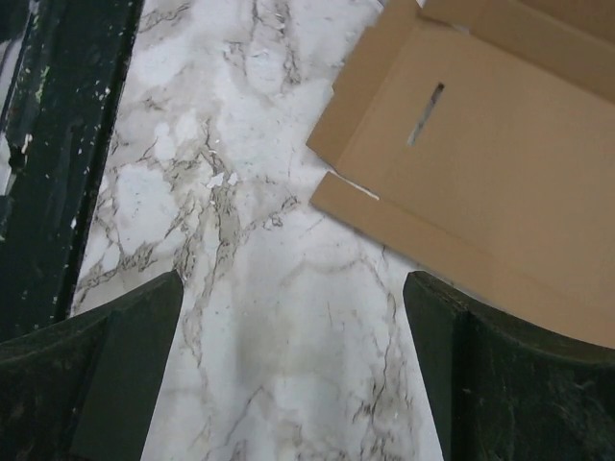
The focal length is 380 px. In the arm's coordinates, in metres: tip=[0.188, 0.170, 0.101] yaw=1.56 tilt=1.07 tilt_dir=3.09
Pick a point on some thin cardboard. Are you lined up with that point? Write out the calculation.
Thin cardboard: at (498, 197)
Going straight down, the gripper lands at: (283, 287)
Gap right in the picture ≈ 0.141 m
Gap up in the picture ≈ 0.059 m
Picture right, in the arm's axes = (cos(yaw), sin(yaw)) = (cos(1.56), sin(1.56)) = (0.011, 1.000)
Picture up, in the arm's axes = (-sin(yaw), cos(yaw)) = (-1.000, 0.011)
Move = gap right * picture right + gap up * picture up = 0.141 * (0.011, 1.000) + 0.059 * (-1.000, 0.011) = (-0.057, 0.142) m
Goal = tip + move = (0.188, 0.170) + (-0.057, 0.142) = (0.131, 0.312) m
Distance to move = sqrt((-0.057)^2 + 0.142^2) = 0.153 m
Lined up (within 0.02 m)? 0.153 >= 0.02, so no
